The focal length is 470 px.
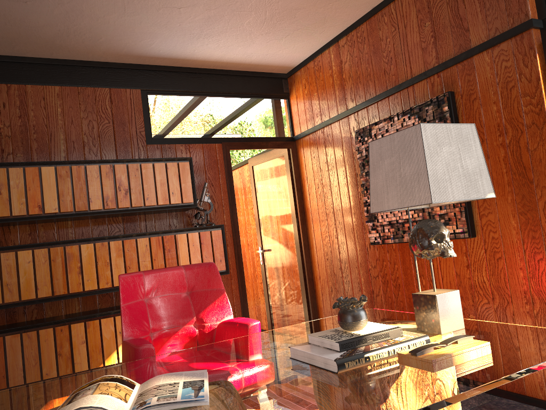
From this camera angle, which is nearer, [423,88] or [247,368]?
[247,368]

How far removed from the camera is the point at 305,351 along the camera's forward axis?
152 cm

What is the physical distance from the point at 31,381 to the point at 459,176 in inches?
111

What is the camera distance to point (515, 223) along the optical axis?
99.7 inches

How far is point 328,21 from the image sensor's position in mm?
3476

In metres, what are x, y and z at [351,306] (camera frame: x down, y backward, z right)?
(0.33, -1.56, 0.26)

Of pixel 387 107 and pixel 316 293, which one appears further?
pixel 316 293

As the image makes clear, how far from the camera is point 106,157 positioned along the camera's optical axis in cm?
365

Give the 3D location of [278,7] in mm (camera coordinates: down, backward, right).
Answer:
(-1326, -3182, 38)

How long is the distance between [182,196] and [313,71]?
1604 mm

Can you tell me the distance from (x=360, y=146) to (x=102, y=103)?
2017mm

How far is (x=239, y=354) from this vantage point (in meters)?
1.74

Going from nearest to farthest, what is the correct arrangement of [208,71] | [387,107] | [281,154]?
1. [387,107]
2. [208,71]
3. [281,154]

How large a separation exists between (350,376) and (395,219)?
206 centimetres

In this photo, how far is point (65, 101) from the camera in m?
3.56

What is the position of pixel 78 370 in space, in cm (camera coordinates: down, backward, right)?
(108, -309, -127)

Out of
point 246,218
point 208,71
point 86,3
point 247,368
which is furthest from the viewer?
point 246,218

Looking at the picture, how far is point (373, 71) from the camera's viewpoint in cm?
343

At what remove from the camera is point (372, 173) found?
1805 mm

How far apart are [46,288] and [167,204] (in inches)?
38.6

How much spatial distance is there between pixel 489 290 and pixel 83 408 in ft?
7.51

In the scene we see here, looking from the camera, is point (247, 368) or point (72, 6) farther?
point (72, 6)

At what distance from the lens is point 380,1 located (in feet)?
10.7
